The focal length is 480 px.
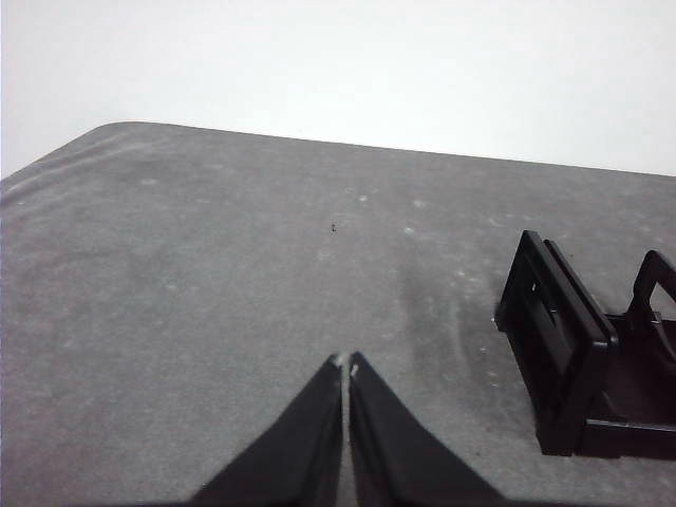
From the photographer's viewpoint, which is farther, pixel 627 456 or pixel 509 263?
pixel 509 263

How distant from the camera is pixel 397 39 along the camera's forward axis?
63.8cm

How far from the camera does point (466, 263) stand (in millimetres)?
440

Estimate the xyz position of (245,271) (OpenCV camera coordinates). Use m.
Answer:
(-0.083, 0.015, 0.395)

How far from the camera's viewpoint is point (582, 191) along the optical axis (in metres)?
0.630

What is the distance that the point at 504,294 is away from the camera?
1.160 ft

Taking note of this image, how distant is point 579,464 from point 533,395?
0.149ft

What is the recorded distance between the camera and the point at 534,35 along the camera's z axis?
0.627 metres

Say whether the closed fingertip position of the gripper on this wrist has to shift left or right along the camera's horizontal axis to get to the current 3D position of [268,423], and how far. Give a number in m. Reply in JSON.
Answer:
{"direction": "left", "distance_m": 0.044}

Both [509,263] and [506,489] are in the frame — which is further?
[509,263]

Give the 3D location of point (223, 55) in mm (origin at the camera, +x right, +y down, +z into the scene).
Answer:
(-168, -272, 659)

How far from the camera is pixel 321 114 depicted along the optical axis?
0.691m

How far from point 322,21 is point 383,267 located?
0.386m

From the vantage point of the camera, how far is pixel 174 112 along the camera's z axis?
0.702 metres

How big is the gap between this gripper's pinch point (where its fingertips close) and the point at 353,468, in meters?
0.146

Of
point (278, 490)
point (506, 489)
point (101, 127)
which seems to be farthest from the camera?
point (101, 127)

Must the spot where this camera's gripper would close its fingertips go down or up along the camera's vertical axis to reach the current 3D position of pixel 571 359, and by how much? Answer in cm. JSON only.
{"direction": "down", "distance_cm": 2.4}

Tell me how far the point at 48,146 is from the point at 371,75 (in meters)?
0.502

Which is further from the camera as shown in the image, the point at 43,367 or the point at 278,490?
the point at 43,367

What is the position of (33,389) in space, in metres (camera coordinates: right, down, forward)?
(-0.177, 0.077, 0.272)

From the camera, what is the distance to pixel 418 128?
2.277 feet

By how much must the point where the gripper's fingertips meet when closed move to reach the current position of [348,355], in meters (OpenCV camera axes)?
(0.000, 0.037, 0.191)

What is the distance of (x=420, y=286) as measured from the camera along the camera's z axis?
39.9 cm

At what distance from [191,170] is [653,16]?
61.0 centimetres

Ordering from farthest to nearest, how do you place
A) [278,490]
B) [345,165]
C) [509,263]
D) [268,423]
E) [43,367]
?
[345,165] > [509,263] > [43,367] > [268,423] > [278,490]

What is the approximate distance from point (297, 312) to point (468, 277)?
15.8 centimetres

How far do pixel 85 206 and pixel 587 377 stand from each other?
454 mm
